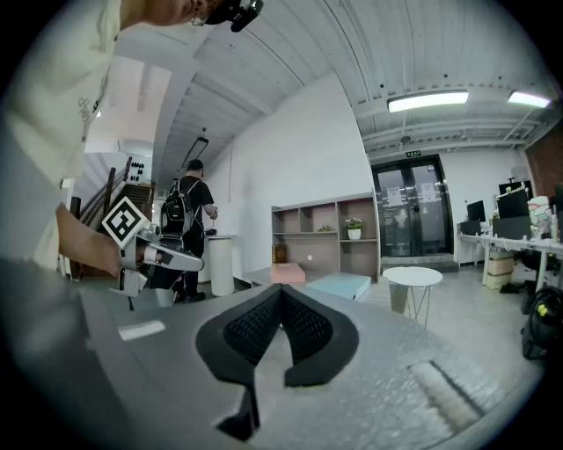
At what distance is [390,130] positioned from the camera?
1.687m

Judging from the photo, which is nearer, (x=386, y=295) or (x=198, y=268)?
(x=198, y=268)

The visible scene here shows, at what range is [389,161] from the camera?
2667 mm

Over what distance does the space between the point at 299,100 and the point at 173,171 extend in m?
3.690

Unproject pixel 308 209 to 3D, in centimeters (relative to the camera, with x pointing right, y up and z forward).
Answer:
(23.7, 9.6, 115.9)

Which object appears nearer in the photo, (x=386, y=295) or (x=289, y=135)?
(x=386, y=295)

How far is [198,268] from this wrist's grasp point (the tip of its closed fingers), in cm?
15.3

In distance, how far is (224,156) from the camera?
92.66 inches

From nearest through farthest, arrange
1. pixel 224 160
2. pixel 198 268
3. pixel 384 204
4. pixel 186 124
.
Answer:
pixel 198 268 → pixel 186 124 → pixel 224 160 → pixel 384 204

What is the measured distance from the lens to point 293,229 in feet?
4.139

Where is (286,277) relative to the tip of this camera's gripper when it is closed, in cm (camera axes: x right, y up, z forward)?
(3.9, -33.2, 74.7)

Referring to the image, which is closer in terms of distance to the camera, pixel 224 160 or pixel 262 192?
pixel 262 192

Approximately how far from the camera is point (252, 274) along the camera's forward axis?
1057 mm

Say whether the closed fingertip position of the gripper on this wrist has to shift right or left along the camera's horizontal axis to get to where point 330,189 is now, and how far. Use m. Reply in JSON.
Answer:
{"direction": "right", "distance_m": 0.411}

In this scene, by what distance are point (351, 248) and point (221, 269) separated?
4.535 feet

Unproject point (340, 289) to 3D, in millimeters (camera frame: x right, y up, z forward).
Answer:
(286, -335, 568)

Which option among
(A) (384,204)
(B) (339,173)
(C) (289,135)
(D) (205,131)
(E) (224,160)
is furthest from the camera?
(A) (384,204)

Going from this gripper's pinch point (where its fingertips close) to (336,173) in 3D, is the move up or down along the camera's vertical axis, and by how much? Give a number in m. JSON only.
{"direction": "up", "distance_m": 0.441}

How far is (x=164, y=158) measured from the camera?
235.2 cm

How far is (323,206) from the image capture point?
40.17 inches

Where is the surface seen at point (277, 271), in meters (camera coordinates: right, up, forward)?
(-0.030, -0.376, 0.943)

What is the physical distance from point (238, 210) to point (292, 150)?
1112 millimetres

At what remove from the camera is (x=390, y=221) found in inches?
107.99

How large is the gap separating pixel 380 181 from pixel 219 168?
151.65 inches

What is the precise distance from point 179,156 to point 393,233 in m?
5.374

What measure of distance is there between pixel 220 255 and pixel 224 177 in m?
1.499

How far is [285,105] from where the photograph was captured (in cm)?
141.6
